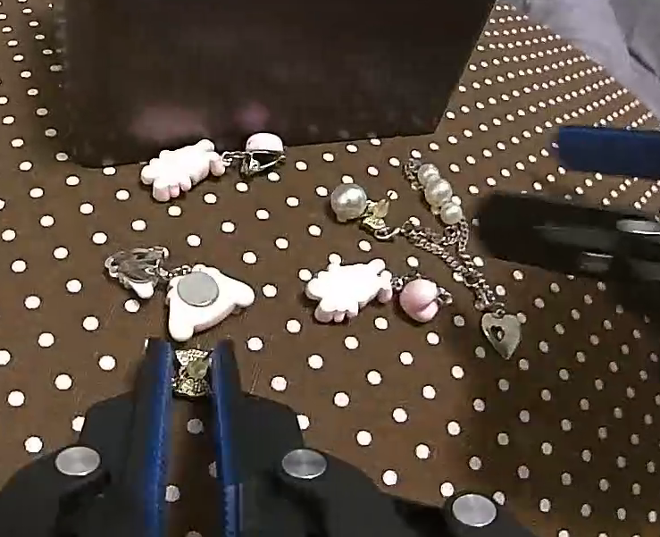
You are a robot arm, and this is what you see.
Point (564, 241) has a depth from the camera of 12.4 centimetres.
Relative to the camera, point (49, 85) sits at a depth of 17.1 centimetres.
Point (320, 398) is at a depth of 13.6 centimetres.
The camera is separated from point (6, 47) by 17.6 centimetres.
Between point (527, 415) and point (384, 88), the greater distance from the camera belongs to point (384, 88).
